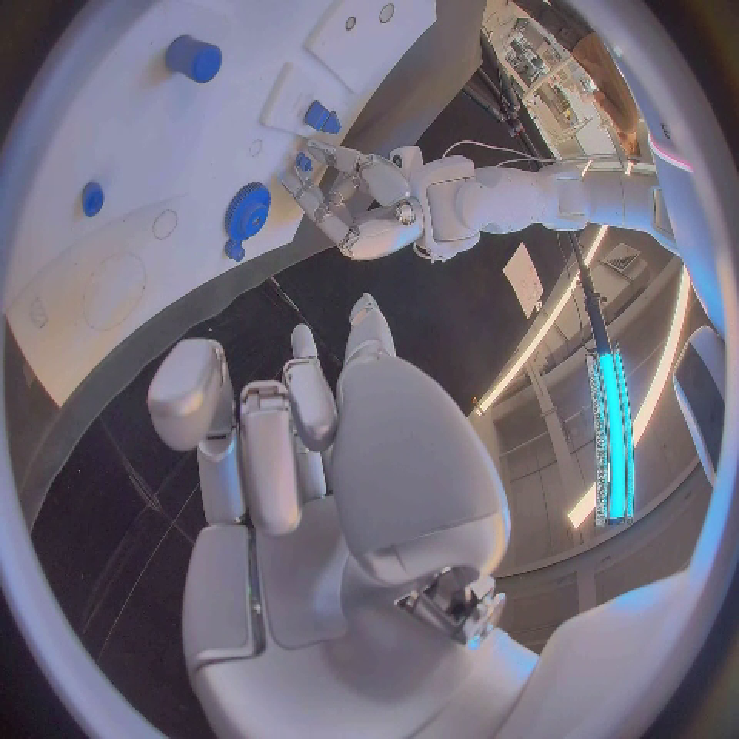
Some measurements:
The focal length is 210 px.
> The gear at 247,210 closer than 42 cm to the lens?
yes
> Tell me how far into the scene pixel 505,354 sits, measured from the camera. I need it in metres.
1.039 m
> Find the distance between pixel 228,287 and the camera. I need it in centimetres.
27.4 cm
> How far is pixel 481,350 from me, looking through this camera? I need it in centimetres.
103.6 cm
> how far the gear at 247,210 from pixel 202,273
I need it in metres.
0.084 m
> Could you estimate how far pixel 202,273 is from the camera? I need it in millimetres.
197 mm
